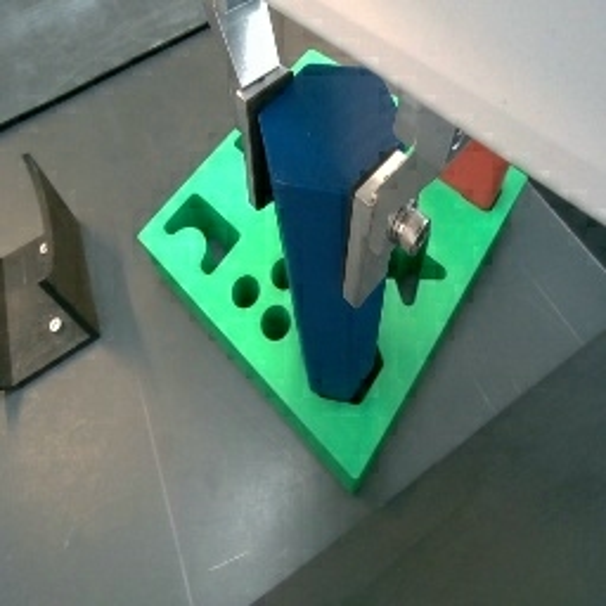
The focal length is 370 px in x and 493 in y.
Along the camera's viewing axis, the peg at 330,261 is 0.140 m out.
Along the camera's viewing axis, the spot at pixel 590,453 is 0.212 m out.
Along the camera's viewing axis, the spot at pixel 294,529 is 0.262 m out.
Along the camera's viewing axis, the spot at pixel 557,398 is 0.257 m out.
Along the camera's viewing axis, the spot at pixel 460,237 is 0.279 m out.
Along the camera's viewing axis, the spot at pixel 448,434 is 0.275 m out.
